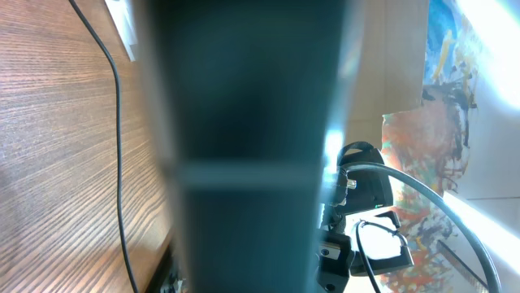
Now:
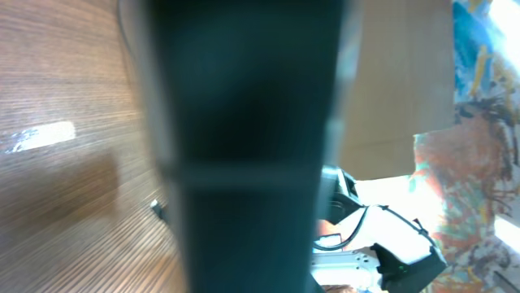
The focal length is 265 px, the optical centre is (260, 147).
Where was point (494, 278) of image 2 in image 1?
[437, 246]
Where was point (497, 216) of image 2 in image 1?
[446, 192]
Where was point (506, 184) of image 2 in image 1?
[456, 163]
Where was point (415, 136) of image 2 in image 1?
[384, 116]
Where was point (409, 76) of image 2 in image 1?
[382, 54]
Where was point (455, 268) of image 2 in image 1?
[406, 238]
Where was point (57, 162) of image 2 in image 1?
out of view
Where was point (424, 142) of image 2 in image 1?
[389, 122]
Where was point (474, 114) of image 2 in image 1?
[435, 97]
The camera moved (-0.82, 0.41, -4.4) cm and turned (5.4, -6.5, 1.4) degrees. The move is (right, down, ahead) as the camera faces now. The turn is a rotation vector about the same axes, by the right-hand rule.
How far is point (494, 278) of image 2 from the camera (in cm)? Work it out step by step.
Match in image 1: (437, 246)
Lens distortion: small
With the camera's turn undone = (437, 246) rotated by (-5.4, 6.5, -1.4) degrees = (497, 281)
Disparity in x = 497 − 494 = 3 px, too small to triangulate
Estimated depth ≈ 256.9 cm
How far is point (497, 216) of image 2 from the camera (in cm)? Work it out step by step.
Match in image 1: (446, 192)
Lens distortion: small
With the camera's turn undone = (446, 192) rotated by (-5.4, 6.5, -1.4) degrees = (501, 218)
Disparity in x = 501 − 497 = 4 px, too small to triangulate
Estimated depth ≈ 243.1 cm
